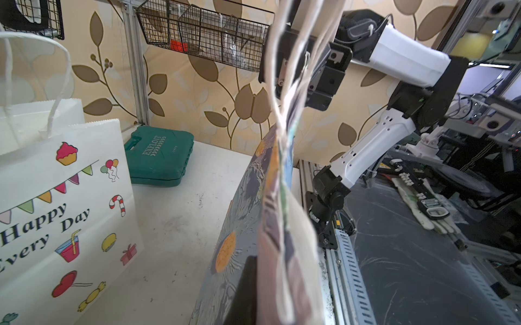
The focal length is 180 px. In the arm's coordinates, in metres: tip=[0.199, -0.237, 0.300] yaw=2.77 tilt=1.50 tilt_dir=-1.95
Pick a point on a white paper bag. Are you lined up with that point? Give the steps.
White paper bag: at (71, 241)
Where the gripper would land, going straight down: below the image
Offset right in the image ≈ -0.213 m
Offset up in the image ≈ 0.093 m
Image right, in the arm's axes = (cos(yaw), sin(yaw)) = (cos(2.77), sin(2.77)) = (-0.932, 0.363)
Image up, in the arm's axes = (-sin(yaw), cos(yaw)) = (-0.363, -0.932)
Move = offset right * image right + offset up * image up = -0.213 * (-0.932, 0.363) + 0.093 * (-0.363, -0.932) = (0.165, -0.164) m
Goal = tip + move = (0.199, -0.237) + (0.165, -0.164) = (0.364, -0.401) m
Distance to move = sqrt(0.165^2 + (-0.164)^2) = 0.233 m
Lined up (within 0.02 m)? 0.233 >= 0.02, so no
